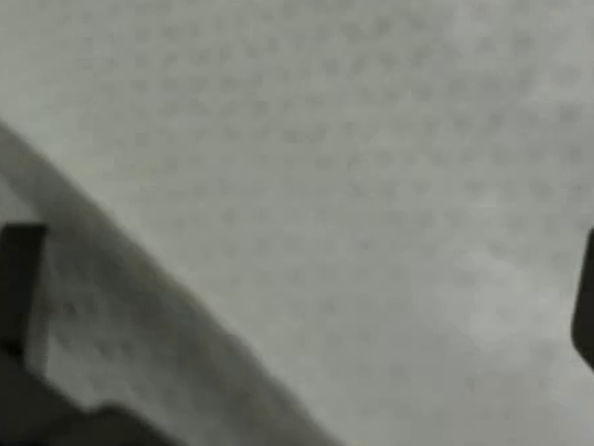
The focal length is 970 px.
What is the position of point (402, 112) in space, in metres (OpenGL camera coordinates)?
(0.020, 0.022, -0.197)

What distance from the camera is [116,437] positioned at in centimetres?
9.2

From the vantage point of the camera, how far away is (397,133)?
19.7 centimetres

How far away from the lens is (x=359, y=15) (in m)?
0.196

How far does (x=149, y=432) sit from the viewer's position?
0.307ft

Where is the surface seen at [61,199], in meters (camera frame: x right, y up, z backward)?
(-0.040, 0.004, -0.163)

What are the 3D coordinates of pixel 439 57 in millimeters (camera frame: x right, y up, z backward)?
(27, 32, -193)

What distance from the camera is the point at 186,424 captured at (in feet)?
0.572

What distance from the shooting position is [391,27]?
0.194 metres

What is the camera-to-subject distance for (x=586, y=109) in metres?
0.185

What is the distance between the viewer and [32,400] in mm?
103

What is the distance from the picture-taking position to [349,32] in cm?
19.7
